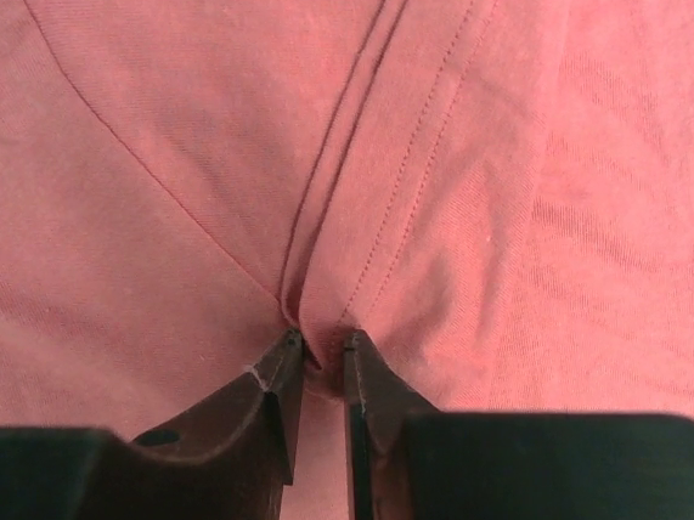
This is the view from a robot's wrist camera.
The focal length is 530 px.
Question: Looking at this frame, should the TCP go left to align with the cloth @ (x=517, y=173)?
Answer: no

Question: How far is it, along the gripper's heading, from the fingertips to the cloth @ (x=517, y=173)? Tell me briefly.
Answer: For the fingertips to be even with the cloth @ (x=517, y=173), the arm must advance 0.031 metres.

